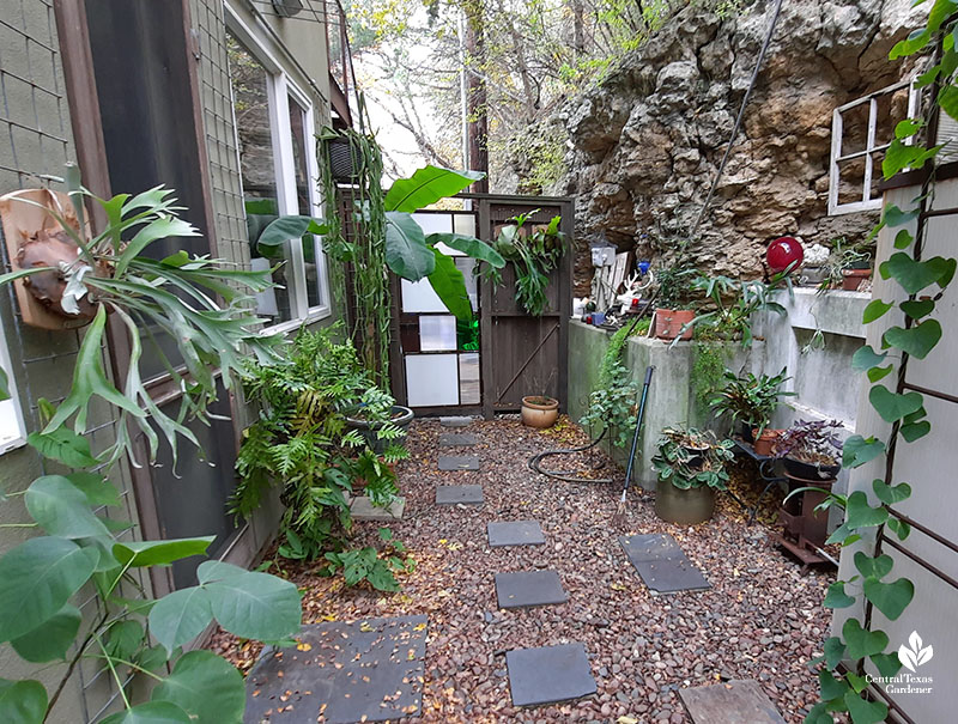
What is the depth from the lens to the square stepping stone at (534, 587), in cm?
203.6
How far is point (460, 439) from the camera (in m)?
4.03
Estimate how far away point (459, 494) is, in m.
2.99
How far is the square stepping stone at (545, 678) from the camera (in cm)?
157.7
